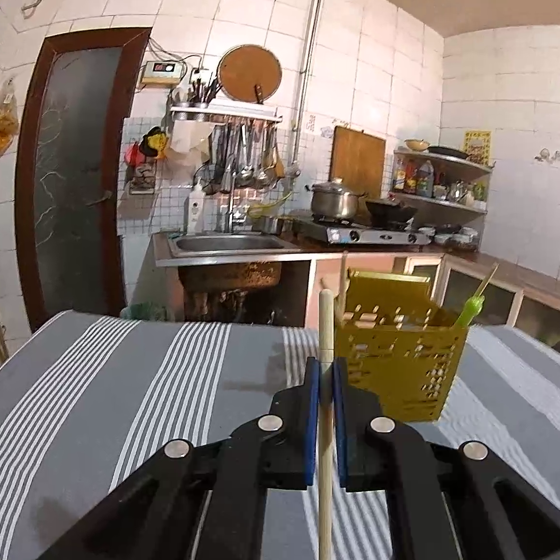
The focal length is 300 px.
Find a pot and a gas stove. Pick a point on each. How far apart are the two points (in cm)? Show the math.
Pot: pixel (334, 201), depth ≈ 141.4 cm
Gas stove: pixel (318, 230), depth ≈ 137.8 cm
Offset across the image ≈ 16.8 cm
Depth offset = 141.4 - 137.8 = 3.6 cm
Total distance = √(offset across the image² + depth offset²) = √(16.8² + 3.6²) = 17.2 cm
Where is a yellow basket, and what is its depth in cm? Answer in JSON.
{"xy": [402, 346], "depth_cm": 29.7}
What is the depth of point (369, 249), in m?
1.422
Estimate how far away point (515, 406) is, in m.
0.356
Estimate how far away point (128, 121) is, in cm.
105.1
